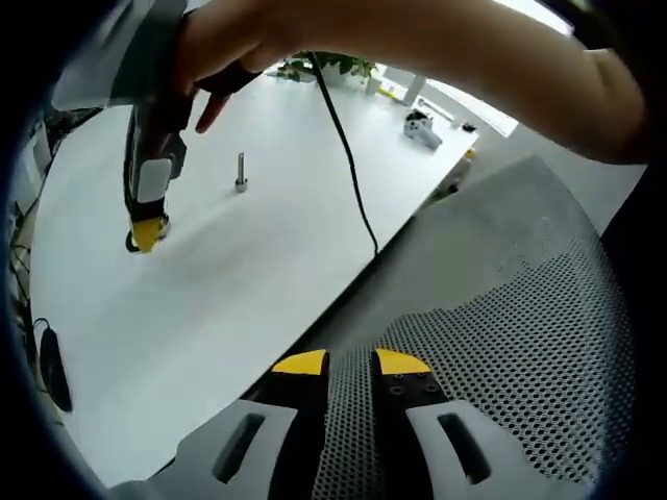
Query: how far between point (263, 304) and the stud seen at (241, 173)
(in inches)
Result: 7.3 inches
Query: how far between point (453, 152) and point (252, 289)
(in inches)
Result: 33.3 inches
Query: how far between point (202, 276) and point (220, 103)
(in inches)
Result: 7.0 inches
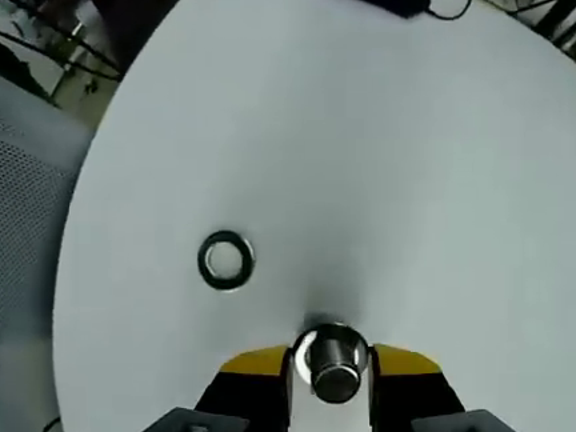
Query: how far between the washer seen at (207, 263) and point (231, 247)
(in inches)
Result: 0.7 inches
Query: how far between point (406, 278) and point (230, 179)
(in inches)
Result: 4.9 inches
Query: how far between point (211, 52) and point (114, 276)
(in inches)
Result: 7.2 inches
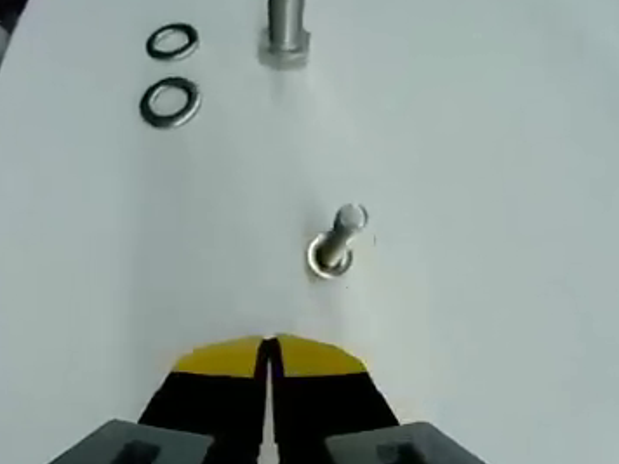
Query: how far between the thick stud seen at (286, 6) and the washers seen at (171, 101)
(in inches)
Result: 3.3 inches
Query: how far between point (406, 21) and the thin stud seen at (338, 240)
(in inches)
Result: 7.5 inches
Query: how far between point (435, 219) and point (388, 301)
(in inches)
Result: 1.9 inches
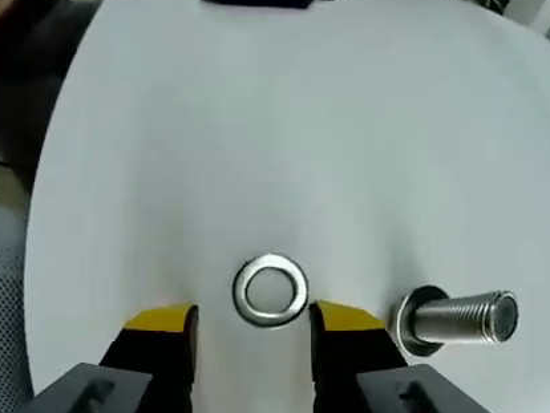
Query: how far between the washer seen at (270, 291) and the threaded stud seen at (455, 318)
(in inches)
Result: 3.3 inches
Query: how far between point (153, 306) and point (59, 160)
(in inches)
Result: 4.7 inches
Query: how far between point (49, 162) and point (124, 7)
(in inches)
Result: 7.7 inches
